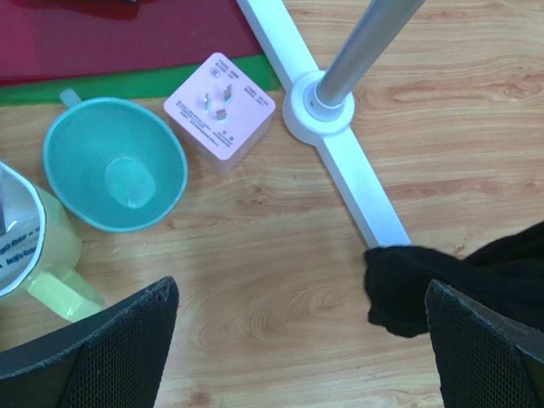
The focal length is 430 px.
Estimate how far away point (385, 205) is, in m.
0.368
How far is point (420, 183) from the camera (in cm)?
40.1
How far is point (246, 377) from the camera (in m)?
0.348
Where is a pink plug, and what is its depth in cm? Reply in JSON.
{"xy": [220, 111], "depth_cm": 29.4}
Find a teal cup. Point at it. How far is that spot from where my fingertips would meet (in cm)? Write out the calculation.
Where the fingertips would meet: at (300, 289), depth ~ 14.9 cm
Teal cup: at (113, 177), depth ~ 33.7 cm
Forward = object depth - fingertip depth = 33.7 - 14.9 = 18.8 cm
Right of the fingertips ~ -14.9 cm
Down from the fingertips ~ -6.5 cm
Straight-line distance = sqrt(forward**2 + right**2 + down**2) = sqrt(18.8**2 + (-14.9)**2 + (-6.5)**2) = 24.9 cm
